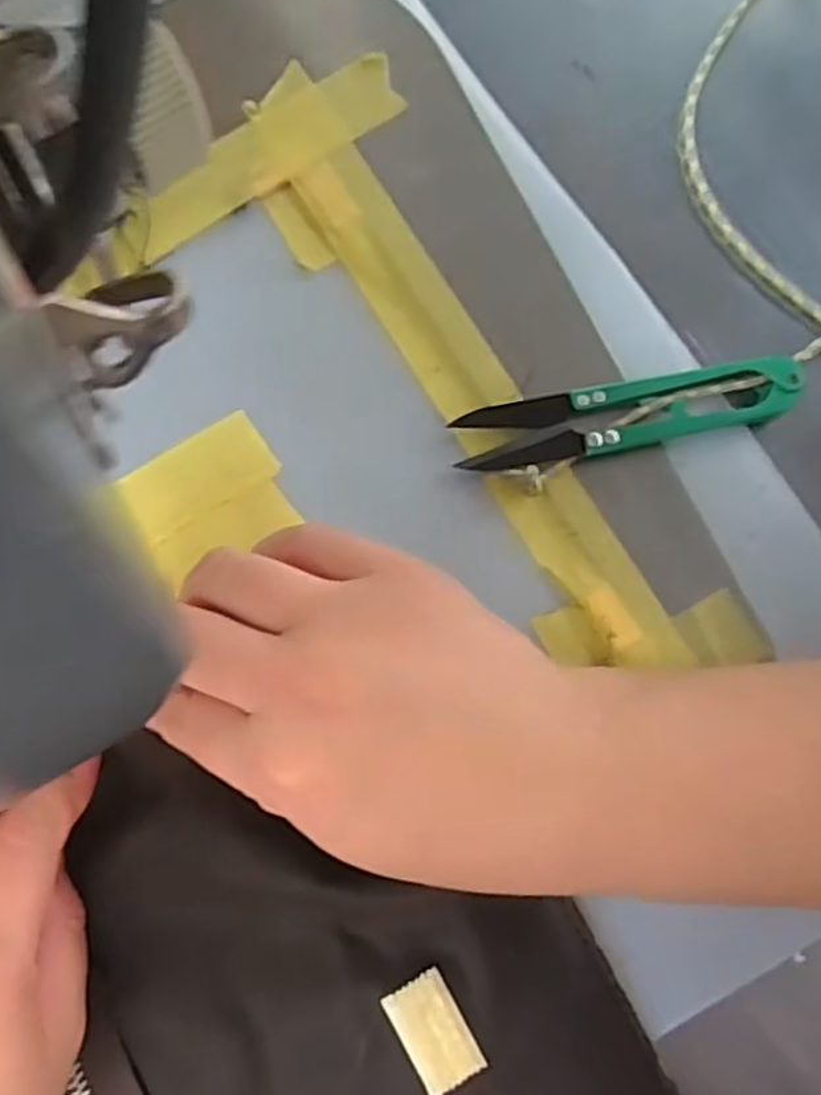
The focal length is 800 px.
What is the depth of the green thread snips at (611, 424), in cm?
24.8
